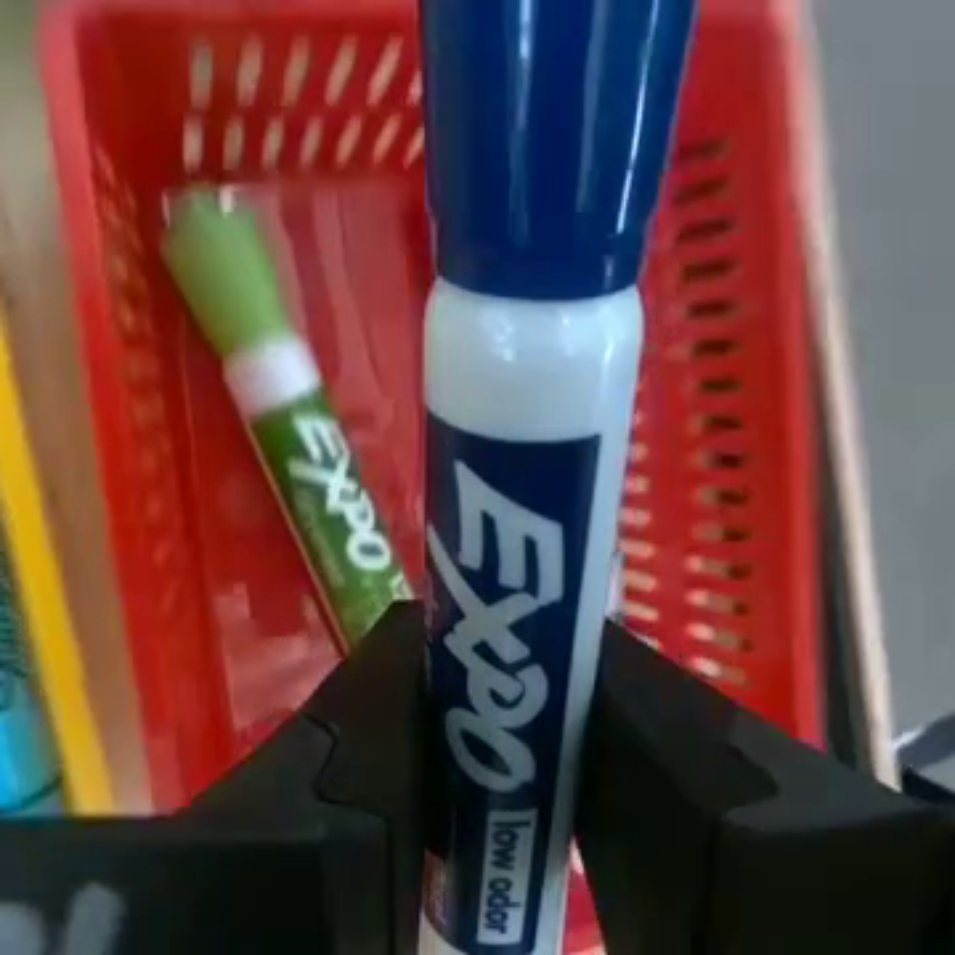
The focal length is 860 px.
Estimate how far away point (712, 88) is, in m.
0.145
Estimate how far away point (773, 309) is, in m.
0.146
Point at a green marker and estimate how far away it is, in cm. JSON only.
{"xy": [210, 250], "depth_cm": 14.9}
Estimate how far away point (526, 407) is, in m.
0.062
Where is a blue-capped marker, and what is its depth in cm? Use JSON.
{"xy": [553, 75], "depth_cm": 5.2}
